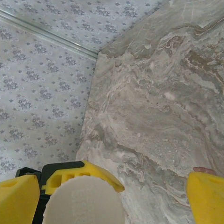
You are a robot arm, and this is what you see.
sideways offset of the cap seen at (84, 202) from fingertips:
left by 1.3 cm
